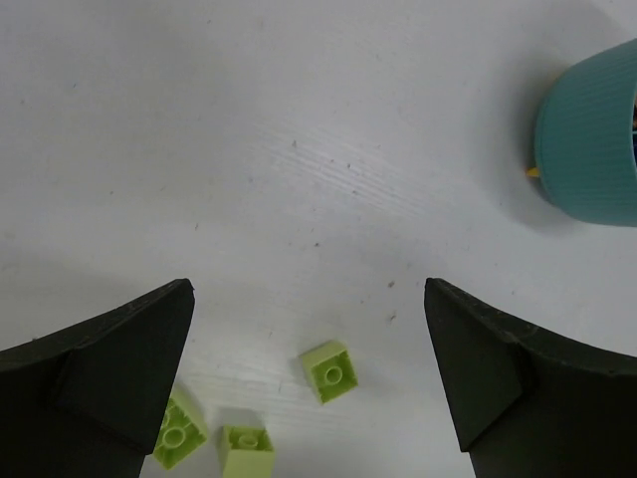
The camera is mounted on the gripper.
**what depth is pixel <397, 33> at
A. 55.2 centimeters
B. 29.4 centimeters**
B

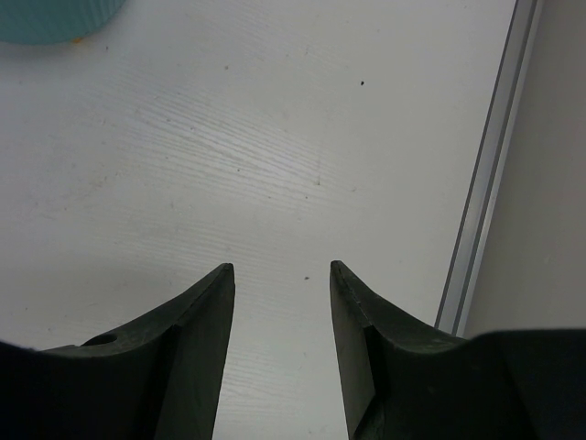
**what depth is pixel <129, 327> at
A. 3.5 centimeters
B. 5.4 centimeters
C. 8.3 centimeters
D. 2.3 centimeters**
C

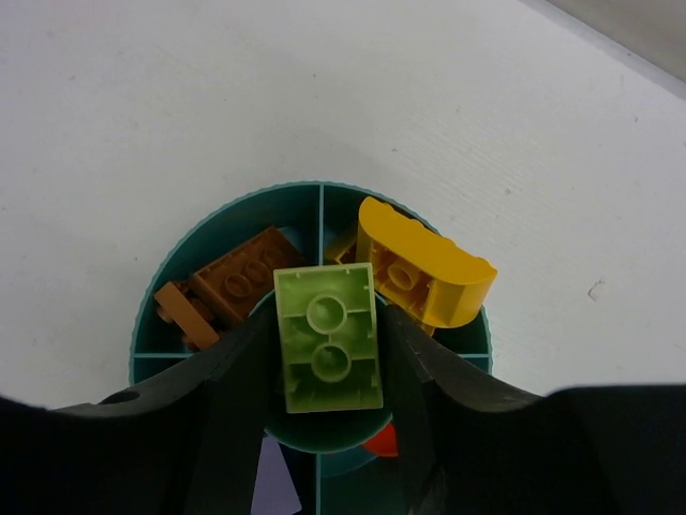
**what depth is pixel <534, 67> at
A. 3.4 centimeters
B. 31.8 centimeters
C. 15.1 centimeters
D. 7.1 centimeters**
B

